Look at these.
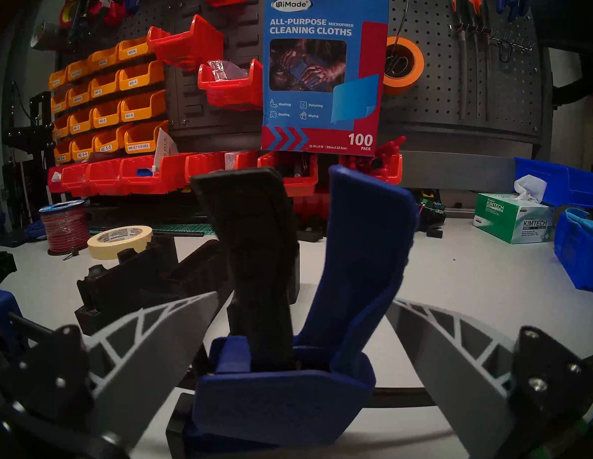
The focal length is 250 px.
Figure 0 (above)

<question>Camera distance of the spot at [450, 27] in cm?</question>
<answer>43.7</answer>
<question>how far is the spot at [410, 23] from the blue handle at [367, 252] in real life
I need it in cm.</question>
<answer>64.3</answer>
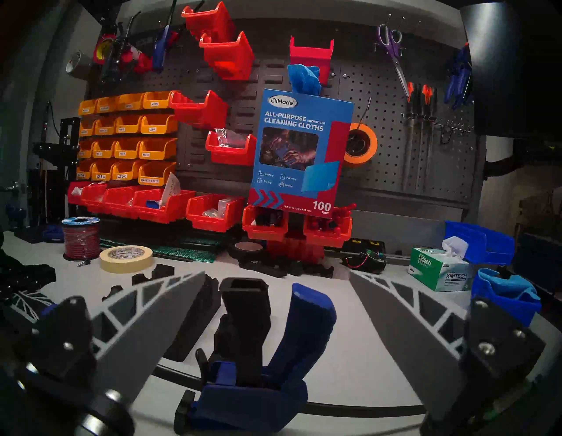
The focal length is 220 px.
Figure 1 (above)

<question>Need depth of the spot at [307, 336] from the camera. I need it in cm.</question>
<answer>12.6</answer>
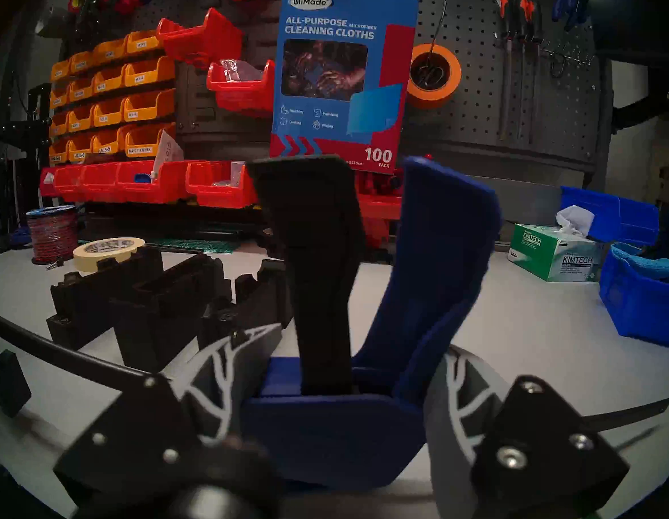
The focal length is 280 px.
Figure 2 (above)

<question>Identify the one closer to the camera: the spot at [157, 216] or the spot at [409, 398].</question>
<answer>spot at [409, 398]</answer>
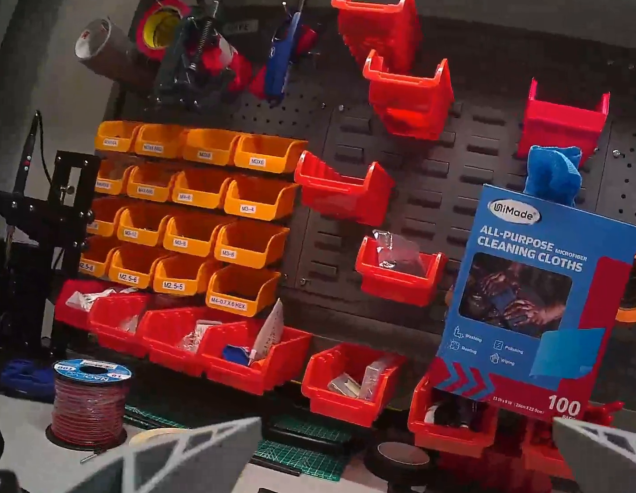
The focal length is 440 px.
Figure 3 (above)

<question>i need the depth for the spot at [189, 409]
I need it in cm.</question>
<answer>69.8</answer>
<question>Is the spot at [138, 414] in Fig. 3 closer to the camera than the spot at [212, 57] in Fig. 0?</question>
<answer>nope</answer>
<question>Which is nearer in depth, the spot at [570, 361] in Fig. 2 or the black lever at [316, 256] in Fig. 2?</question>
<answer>black lever at [316, 256] in Fig. 2</answer>
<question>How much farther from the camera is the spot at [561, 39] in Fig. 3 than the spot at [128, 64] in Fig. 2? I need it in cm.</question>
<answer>16.0</answer>
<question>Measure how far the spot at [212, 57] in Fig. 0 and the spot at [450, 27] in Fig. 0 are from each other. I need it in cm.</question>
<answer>53.1</answer>
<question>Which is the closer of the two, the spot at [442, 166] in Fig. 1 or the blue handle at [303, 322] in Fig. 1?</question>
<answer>blue handle at [303, 322] in Fig. 1</answer>
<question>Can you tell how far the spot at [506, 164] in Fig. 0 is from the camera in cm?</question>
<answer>48.9</answer>
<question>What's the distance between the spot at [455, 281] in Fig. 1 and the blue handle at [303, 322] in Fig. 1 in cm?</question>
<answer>54.9</answer>
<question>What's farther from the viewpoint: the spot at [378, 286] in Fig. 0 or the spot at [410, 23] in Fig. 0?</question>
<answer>spot at [410, 23] in Fig. 0</answer>
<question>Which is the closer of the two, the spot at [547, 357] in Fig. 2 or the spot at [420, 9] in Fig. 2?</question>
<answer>spot at [547, 357] in Fig. 2</answer>
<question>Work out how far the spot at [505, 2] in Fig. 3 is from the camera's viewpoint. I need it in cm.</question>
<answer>79.6</answer>
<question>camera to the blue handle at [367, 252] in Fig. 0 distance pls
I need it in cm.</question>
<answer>7.4</answer>
